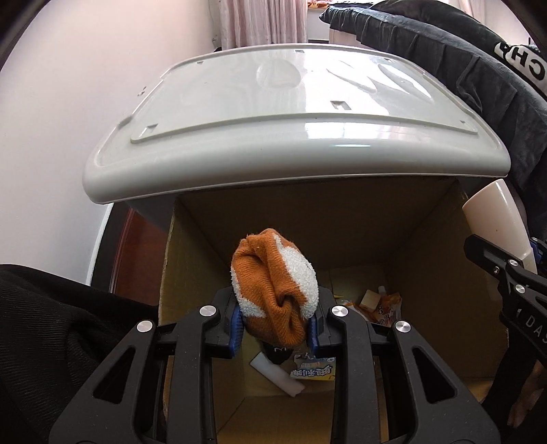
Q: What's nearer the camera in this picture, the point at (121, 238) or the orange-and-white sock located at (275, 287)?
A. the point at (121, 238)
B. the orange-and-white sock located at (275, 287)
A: B.
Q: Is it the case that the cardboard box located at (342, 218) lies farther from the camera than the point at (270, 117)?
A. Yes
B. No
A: A.
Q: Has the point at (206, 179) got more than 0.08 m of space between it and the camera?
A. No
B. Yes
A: B.
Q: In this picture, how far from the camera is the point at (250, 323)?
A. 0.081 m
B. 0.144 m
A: A.
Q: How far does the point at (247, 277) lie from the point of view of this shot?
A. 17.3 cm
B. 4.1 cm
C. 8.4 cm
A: C.
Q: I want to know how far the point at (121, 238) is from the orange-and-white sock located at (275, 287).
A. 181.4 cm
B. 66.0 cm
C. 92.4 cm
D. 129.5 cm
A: B.
